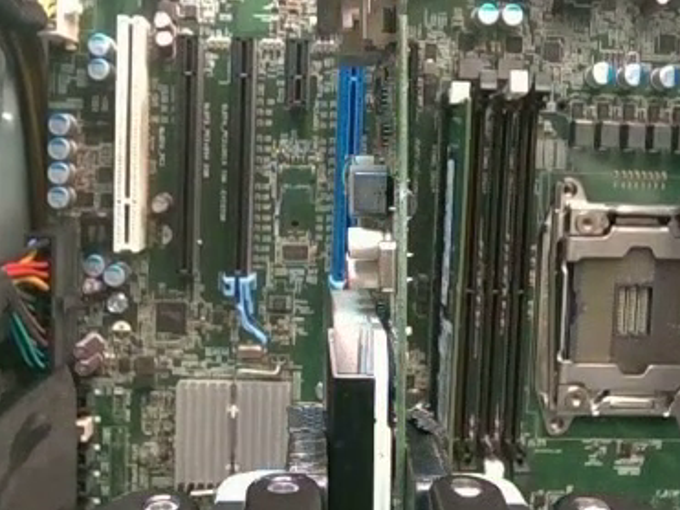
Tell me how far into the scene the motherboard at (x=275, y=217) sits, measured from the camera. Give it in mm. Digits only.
280
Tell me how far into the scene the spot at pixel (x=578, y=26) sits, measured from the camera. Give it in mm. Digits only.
276
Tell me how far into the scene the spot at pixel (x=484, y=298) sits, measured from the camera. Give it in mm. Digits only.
285
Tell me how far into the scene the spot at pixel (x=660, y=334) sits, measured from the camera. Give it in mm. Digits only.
292
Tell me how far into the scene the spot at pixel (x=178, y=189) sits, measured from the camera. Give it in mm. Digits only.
273
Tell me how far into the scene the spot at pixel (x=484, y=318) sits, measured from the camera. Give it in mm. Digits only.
285
